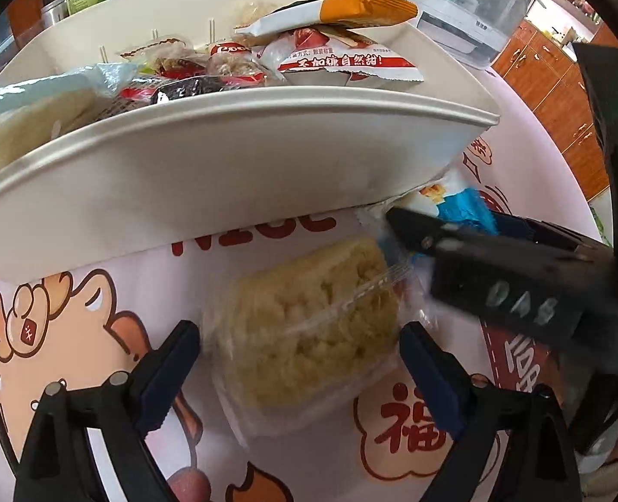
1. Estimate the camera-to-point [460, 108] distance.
8.2 cm
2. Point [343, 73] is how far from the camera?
12.9 cm
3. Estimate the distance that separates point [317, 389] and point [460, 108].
13.3 cm
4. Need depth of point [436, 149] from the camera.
11.0 cm
